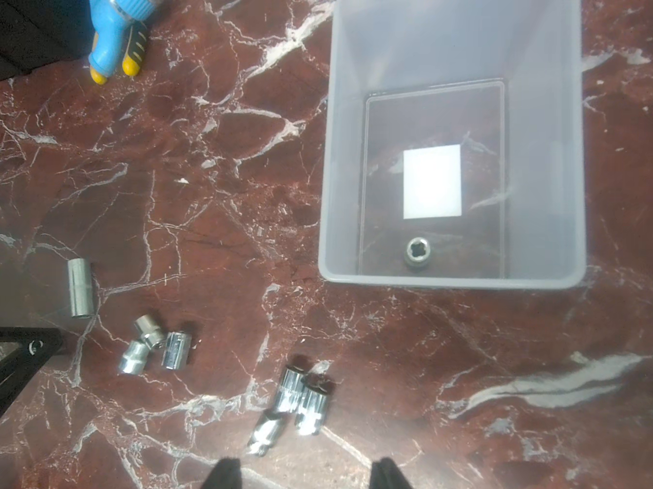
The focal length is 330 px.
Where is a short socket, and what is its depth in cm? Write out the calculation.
Position in the image: (150, 331)
Opposite edges: (139, 318), (160, 347)
Size in the image = √((160 - 139)² + (347 - 318)²) = 36 px
Actual size ≈ 2.8 cm
Depth = focal length · actual size / size in the image = 330 · 2.8 / 36 = 25.7 cm
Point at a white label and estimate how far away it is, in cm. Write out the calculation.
Position in the image: (432, 195)
Opposite edges: (431, 147), (432, 217)
Size in the image = √((432 - 431)² + (217 - 147)²) = 70 px
Actual size ≈ 4.5 cm
Depth = focal length · actual size / size in the image = 330 · 4.5 / 70 = 21.2 cm
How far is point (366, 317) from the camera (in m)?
0.224
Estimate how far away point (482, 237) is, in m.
0.207
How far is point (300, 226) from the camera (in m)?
0.245
